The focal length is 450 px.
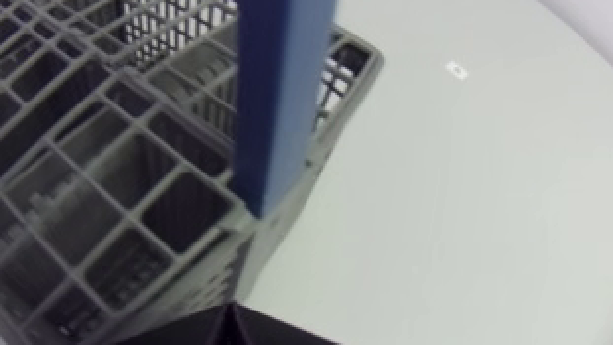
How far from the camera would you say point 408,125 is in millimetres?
311

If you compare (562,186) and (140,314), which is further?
(562,186)

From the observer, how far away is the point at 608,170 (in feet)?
1.151

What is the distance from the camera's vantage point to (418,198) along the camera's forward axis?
10.96 inches

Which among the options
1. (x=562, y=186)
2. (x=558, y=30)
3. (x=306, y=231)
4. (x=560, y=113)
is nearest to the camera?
(x=306, y=231)

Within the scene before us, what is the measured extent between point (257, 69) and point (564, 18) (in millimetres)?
587

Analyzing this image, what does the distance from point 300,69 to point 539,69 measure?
40.9 cm

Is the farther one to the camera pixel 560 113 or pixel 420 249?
pixel 560 113

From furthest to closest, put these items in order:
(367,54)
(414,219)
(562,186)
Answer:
(562,186), (414,219), (367,54)

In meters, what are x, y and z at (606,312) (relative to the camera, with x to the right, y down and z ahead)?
(0.228, 0.097, 0.268)

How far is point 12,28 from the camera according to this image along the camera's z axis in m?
0.119

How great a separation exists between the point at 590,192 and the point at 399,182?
0.625 feet

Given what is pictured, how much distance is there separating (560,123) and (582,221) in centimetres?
10.2

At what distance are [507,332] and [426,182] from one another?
0.109m

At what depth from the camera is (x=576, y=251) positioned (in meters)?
0.290

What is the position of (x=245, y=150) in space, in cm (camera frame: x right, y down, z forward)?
(-1.3, -0.5, 9.5)

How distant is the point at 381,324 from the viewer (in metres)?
0.229

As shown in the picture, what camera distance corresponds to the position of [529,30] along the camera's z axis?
17.38 inches

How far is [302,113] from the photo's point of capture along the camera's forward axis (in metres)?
0.092

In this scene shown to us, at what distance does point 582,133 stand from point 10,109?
0.434 metres

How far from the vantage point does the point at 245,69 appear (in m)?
0.079

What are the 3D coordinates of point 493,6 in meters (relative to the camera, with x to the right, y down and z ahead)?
(0.214, -0.183, 0.447)
